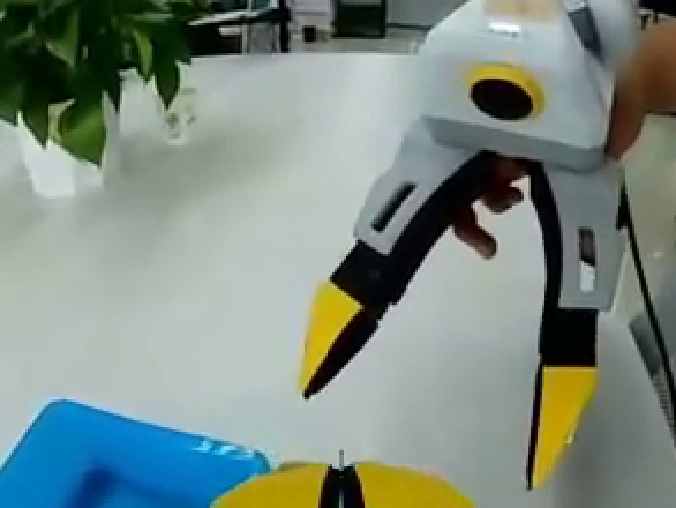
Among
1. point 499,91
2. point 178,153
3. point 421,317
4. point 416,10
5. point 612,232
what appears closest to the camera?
point 499,91

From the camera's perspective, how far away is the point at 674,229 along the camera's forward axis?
217.8cm

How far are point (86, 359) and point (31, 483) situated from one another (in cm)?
13.8

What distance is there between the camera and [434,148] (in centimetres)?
21.1

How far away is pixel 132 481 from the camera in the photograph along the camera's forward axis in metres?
0.225

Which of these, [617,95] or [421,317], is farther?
[421,317]

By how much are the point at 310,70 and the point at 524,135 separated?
120.5 centimetres

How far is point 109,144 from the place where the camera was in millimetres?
578

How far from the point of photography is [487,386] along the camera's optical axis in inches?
11.68

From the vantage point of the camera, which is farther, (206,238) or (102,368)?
(206,238)

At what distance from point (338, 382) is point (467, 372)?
0.280 feet

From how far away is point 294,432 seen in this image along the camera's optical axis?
0.881 feet

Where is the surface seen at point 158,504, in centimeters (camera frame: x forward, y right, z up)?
(21.8, -9.3, -13.0)

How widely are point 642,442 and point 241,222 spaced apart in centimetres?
40.9

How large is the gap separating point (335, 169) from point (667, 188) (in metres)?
3.013

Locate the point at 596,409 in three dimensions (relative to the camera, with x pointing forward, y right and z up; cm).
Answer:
(27.0, 16.5, -10.0)

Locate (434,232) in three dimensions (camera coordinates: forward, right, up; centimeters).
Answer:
(21.4, 4.3, 1.0)

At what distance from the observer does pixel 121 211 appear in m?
0.523

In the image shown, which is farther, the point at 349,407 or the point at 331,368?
the point at 349,407

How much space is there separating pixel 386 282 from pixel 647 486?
197 mm

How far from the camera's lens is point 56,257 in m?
0.436

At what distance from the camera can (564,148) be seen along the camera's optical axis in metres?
0.168

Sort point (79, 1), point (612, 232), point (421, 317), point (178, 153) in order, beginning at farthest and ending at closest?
point (178, 153), point (79, 1), point (421, 317), point (612, 232)
